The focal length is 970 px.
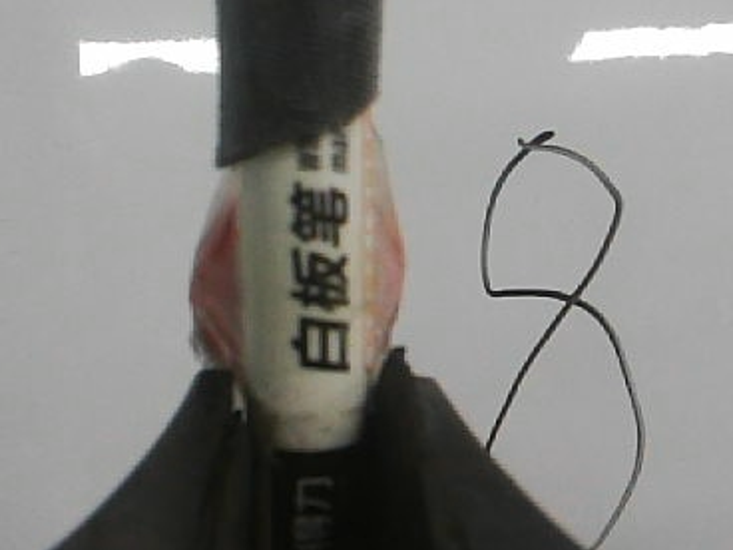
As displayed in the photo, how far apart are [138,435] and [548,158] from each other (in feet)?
0.570

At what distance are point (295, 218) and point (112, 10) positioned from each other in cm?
21.4

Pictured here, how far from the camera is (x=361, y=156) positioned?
10.7cm

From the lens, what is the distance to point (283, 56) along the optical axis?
0.102 m

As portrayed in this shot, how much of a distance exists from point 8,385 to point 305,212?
225mm

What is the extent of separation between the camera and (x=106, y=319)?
308mm

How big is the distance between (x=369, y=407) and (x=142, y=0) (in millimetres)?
221

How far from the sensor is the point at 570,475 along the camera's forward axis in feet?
1.251

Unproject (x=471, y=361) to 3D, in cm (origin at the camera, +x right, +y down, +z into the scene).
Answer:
(3.8, 3.1, 35.9)

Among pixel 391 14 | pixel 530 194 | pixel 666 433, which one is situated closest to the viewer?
pixel 391 14

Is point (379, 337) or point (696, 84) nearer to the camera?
point (379, 337)

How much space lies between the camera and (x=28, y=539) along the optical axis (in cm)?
31.0

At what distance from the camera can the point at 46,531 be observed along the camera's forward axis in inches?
12.27

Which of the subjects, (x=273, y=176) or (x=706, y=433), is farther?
(x=706, y=433)

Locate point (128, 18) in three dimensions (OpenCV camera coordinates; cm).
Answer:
(-7.4, -7.9, 29.6)

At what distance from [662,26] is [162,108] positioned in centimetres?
18.8

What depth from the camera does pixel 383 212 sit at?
4.41 inches

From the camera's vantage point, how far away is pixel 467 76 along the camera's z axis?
0.340 meters

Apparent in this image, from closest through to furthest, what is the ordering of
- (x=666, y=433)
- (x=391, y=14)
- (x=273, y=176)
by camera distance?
(x=273, y=176) < (x=391, y=14) < (x=666, y=433)

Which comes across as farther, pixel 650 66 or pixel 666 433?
pixel 666 433

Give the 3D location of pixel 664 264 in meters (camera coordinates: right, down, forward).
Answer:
(0.114, -0.005, 0.382)

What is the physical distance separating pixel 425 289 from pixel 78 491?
0.440 ft

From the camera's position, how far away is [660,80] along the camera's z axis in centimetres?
36.8
